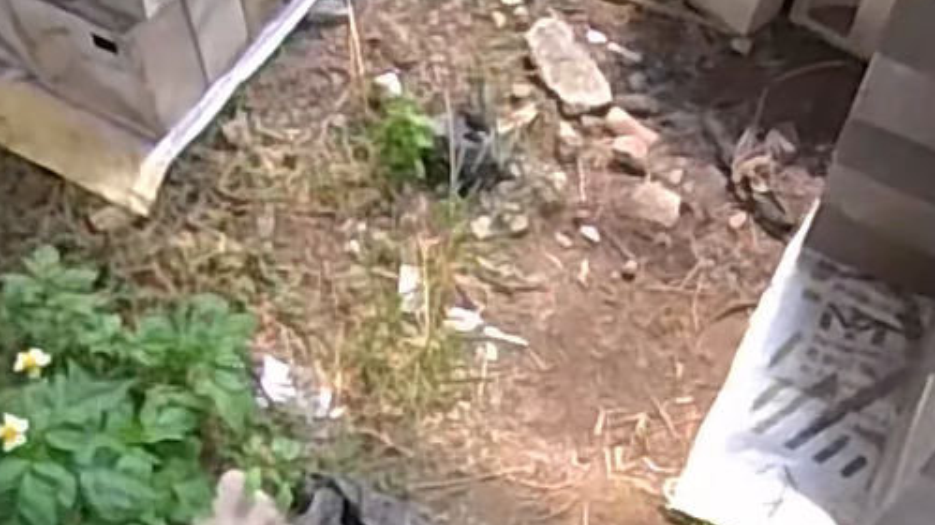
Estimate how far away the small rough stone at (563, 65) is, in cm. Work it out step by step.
Edge pixels: (534, 22), (599, 111)
Physical span ≈ 16.2 cm
Span in the image = √((599 − 534)² + (111 − 22)²) = 110 px
Focal length ≈ 1140 px
Depth = focal length × physical span / span in the image = 1140 × 16.2 / 110 = 167.9 cm
